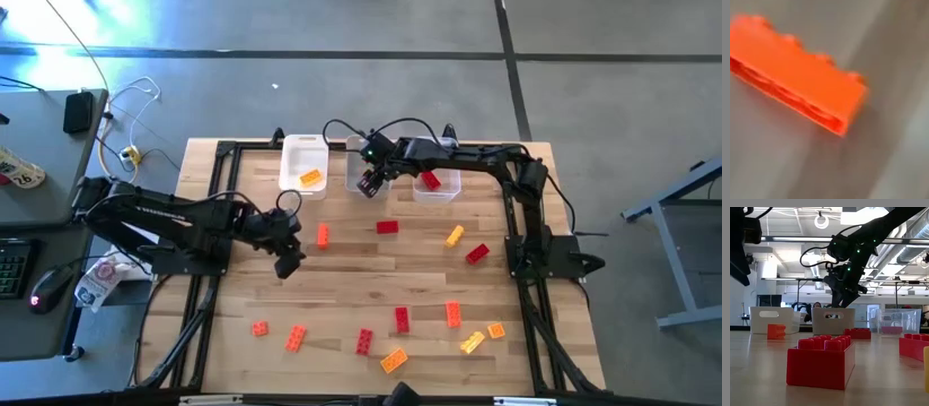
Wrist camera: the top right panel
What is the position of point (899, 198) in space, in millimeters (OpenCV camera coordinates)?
(35, 50, 216)

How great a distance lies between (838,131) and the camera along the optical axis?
22.3 cm

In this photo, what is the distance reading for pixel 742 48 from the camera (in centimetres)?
20.4

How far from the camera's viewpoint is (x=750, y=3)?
24.3cm

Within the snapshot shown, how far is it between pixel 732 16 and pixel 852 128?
3.19 inches

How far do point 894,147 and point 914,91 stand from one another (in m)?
0.033

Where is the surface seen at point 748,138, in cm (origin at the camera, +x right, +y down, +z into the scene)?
(-3.7, 1.9, 22.4)

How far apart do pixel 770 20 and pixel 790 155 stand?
7.0cm

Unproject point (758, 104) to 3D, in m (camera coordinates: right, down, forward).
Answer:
(-0.033, 0.003, 0.228)

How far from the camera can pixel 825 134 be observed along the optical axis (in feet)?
0.737

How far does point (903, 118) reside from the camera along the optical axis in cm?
22.8

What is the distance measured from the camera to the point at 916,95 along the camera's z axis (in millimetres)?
232

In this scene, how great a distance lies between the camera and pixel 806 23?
241mm

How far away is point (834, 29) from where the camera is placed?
0.241 m

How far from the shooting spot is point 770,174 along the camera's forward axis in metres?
0.219

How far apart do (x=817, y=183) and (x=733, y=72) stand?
6.7cm
